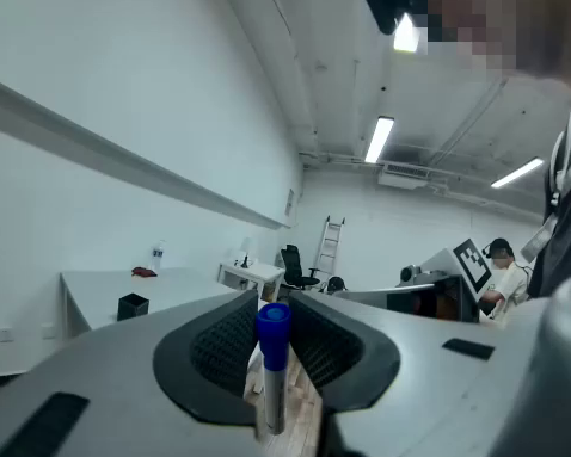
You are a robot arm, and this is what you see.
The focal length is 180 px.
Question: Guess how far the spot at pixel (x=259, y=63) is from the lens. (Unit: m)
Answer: Close to 1.419 meters.

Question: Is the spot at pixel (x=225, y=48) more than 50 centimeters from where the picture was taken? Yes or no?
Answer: Yes

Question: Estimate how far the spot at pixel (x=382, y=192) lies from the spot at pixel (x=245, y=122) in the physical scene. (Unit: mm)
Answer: That's roughly 3729 millimeters.

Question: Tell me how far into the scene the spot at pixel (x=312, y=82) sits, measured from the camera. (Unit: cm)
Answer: Roughly 189.0 centimeters from the viewpoint.

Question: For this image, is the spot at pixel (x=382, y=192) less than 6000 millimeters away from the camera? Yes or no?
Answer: Yes

